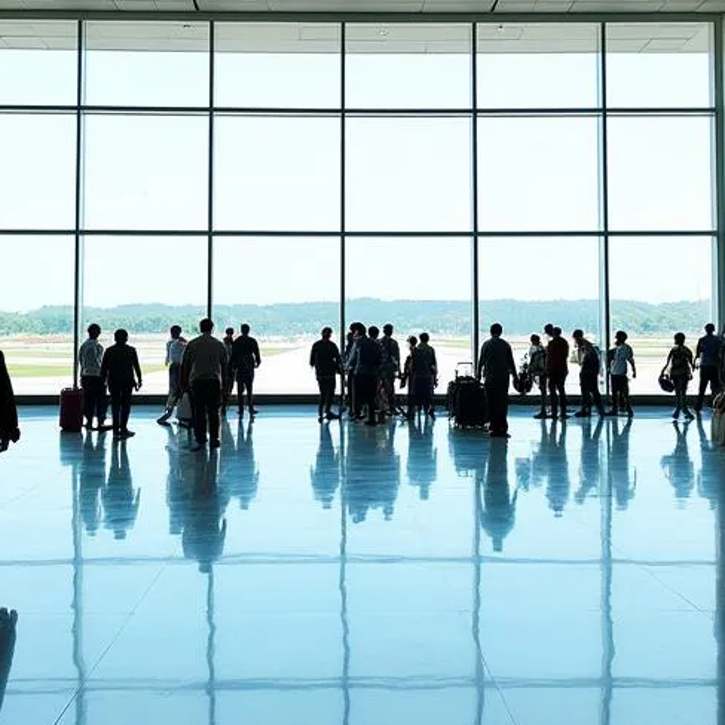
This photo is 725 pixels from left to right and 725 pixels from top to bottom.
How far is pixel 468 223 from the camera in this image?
23.1m

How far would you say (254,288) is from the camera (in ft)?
75.1

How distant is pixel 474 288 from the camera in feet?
76.2

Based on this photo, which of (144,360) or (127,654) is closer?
(127,654)

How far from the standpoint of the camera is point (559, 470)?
44.4 ft

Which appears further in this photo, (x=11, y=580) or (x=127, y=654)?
(x=11, y=580)

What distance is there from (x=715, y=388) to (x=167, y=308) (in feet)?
31.4

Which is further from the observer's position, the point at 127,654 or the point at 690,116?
the point at 690,116

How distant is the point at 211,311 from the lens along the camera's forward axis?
2289 centimetres

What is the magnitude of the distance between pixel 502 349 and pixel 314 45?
7893mm

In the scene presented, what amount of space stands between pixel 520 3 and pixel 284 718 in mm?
18500

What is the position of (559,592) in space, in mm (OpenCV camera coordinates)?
(1069, 1238, 7075)

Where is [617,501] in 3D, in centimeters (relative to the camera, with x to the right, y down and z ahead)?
(216, 116, 1097)

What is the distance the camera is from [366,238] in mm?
22991

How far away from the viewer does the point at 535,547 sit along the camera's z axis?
854 cm

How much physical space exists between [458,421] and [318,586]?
12.1 metres

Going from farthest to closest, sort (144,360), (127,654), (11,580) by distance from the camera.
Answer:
(144,360) > (11,580) > (127,654)

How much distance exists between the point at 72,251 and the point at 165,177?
7.03 feet

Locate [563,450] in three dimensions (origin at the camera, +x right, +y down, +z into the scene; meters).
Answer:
(2.45, 1.06, 15.72)

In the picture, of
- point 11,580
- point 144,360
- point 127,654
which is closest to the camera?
point 127,654

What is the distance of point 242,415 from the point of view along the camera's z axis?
21.2 m

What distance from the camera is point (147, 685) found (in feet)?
17.0

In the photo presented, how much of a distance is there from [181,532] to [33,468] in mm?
4805
